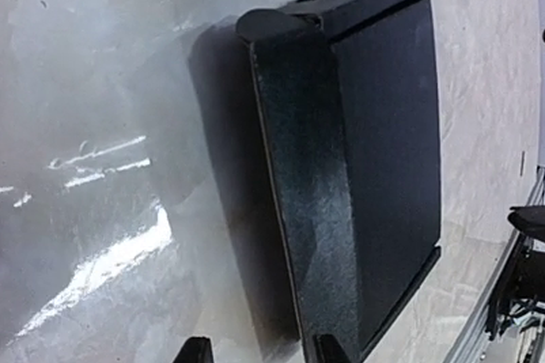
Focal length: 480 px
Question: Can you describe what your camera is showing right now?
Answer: I see a large dark, box-like object against a shiny grey surface, with a pale wrinkled surface on the other side and the dark tips of my gripper at the bottom edge.

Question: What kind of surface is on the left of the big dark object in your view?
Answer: A shiny grey surface

Question: hand lined up w/ the box near <362, 157> to within 2 inches? Yes or no?
Answer: yes

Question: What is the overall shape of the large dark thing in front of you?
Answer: Boxy, with flat sides

Question: Would the box near <362, 157> remain out ahead of the end effector after it moves 5 inches forward? Yes or no?
Answer: no

